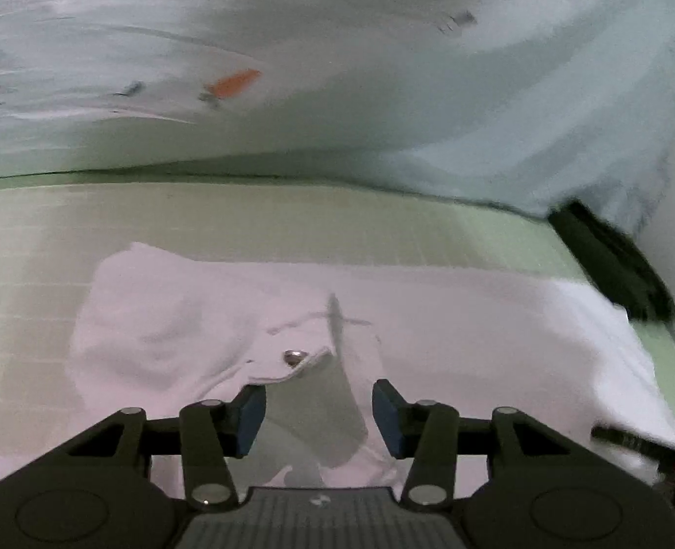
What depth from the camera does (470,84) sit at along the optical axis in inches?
16.69

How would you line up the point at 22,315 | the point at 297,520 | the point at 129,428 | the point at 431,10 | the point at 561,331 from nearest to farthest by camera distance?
the point at 297,520 → the point at 129,428 → the point at 22,315 → the point at 431,10 → the point at 561,331

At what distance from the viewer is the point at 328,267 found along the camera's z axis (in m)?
0.38

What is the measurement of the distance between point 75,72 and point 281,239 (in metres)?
0.35

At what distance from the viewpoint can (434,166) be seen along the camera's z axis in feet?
1.73

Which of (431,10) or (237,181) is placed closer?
(431,10)

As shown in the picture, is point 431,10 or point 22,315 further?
point 431,10

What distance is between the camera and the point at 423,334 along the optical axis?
34.8 cm

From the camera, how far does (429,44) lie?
1.245 feet

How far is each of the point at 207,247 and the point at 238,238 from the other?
0.04m

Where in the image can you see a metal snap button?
(291, 357)

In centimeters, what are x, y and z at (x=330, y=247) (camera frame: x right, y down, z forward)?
(-0.8, -3.1, 41.3)

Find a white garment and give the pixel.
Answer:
(202, 316)

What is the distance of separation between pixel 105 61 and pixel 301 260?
35.1 centimetres

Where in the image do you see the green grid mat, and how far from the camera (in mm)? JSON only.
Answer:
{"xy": [270, 224], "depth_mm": 418}

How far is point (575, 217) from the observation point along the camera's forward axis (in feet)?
2.03

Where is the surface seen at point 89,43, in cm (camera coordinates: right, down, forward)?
(-29.0, -28.3, 29.1)

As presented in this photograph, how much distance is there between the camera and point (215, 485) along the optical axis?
58mm

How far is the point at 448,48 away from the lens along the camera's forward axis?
1.259 ft

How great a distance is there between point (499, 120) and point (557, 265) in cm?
25.9
